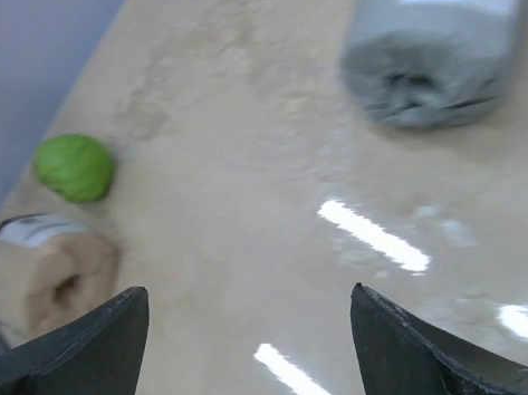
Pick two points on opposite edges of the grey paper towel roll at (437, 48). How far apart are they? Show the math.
Real size ≈ 9.6 cm
Edges: (345, 48), (517, 48)
Apparent size = 517 − 345 = 172 px
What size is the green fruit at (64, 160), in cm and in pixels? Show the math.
Real size ≈ 7.6 cm
Edges: (38, 147), (109, 183)
Apparent size = √((109 − 38)² + (183 − 147)²) = 80 px
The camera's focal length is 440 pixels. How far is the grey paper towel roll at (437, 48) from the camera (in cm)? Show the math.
Depth = focal length × real size ÷ apparent size = 440 × 9.6 ÷ 172 = 24.6 cm
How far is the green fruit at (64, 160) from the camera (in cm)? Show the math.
Depth = focal length × real size ÷ apparent size = 440 × 7.6 ÷ 80 = 41.8 cm
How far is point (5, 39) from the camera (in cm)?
50.7
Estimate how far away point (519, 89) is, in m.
0.30
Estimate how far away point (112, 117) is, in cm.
50.6
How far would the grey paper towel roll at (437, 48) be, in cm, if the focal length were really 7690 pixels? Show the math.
Depth = focal length × real size ÷ apparent size = 7690 × 9.6 ÷ 172 = 429.2 cm
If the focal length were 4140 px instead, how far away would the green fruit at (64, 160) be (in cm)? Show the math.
Depth = focal length × real size ÷ apparent size = 4140 × 7.6 ÷ 80 = 393.3 cm
